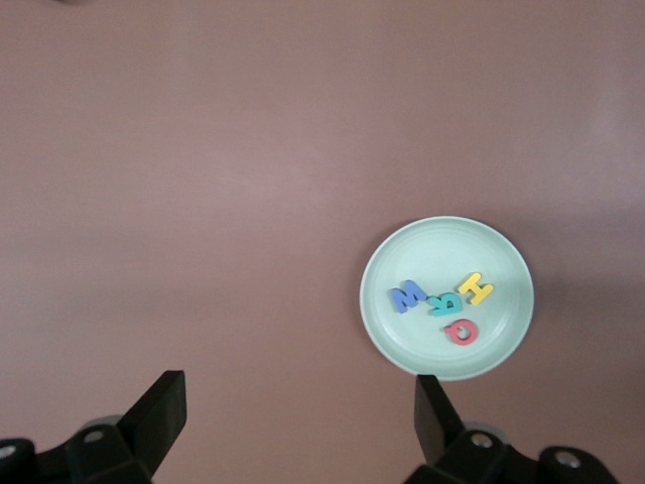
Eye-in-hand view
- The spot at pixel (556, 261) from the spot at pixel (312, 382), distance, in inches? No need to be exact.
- Straight line: 14 inches.
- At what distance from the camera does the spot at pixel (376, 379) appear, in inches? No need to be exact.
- Roughly 20 inches.
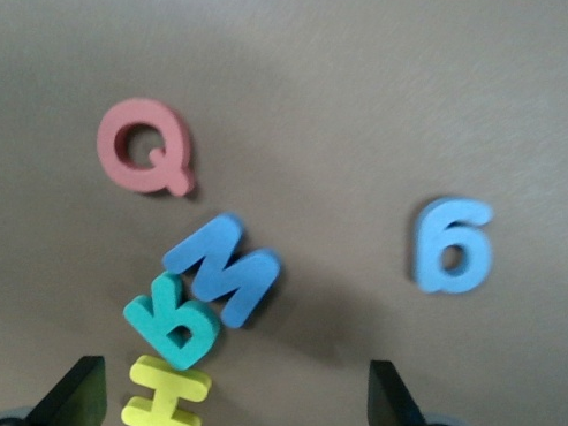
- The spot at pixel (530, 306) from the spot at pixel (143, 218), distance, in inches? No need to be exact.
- Straight line: 6 inches.
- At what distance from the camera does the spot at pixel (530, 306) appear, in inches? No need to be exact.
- Roughly 6 inches.
